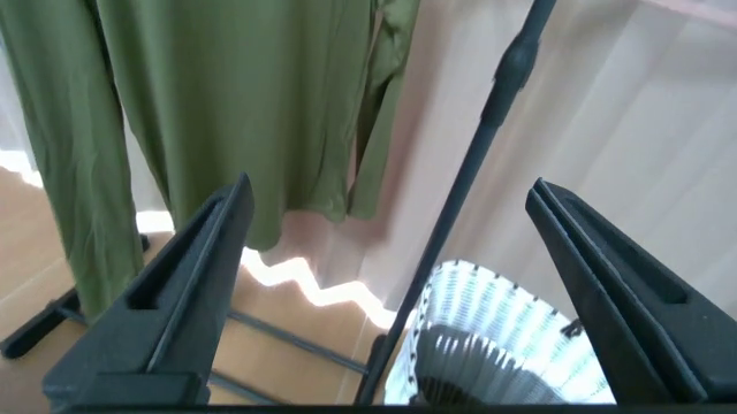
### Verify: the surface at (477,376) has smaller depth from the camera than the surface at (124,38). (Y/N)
N

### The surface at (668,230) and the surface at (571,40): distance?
The actual distance between the surface at (668,230) and the surface at (571,40) is close to 48.2cm.

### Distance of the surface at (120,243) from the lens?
The range from the camera to the surface at (120,243) is 49.6cm.

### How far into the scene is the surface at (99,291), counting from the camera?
The surface at (99,291) has a depth from the camera of 53.0cm.

